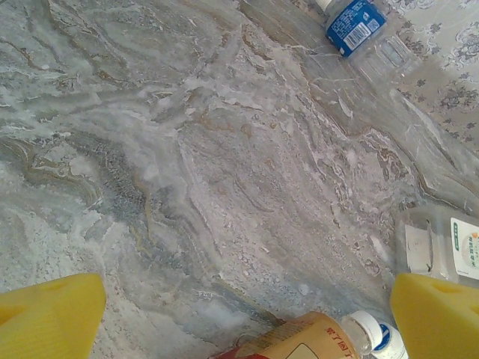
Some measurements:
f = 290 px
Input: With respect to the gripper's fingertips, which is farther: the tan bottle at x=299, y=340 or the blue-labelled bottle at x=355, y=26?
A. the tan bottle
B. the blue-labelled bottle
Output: B. the blue-labelled bottle
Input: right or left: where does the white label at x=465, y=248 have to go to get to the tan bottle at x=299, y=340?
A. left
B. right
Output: A. left
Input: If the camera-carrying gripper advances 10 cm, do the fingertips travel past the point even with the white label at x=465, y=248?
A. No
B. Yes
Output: A. No
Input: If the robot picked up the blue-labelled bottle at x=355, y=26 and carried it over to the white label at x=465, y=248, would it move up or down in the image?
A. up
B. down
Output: B. down
